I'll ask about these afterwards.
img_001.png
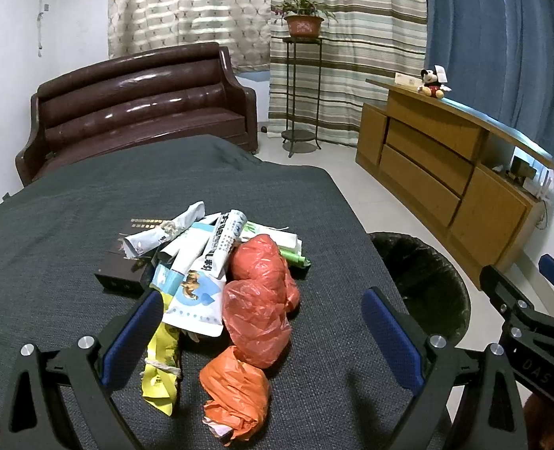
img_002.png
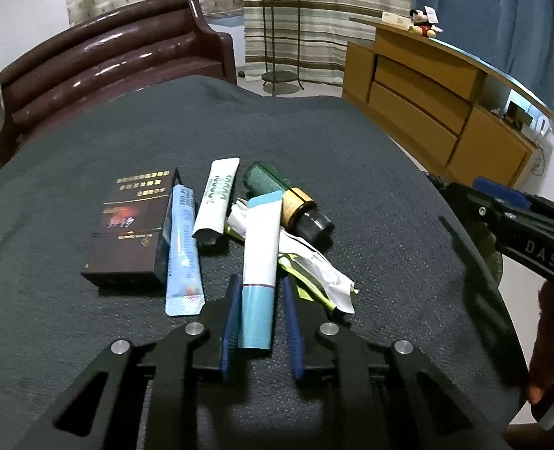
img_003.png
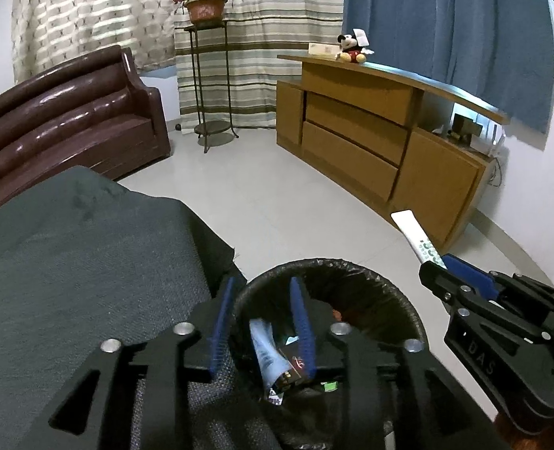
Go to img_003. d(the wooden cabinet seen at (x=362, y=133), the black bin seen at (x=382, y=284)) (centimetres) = 90.2
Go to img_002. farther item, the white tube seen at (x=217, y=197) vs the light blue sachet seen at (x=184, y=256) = white tube
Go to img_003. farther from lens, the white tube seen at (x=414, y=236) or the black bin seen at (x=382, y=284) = black bin
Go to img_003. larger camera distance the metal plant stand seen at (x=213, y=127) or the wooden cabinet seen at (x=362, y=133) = metal plant stand
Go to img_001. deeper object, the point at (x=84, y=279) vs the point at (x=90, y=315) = point at (x=84, y=279)
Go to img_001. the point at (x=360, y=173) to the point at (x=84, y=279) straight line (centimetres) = 172.0
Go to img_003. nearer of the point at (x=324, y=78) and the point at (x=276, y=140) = point at (x=324, y=78)
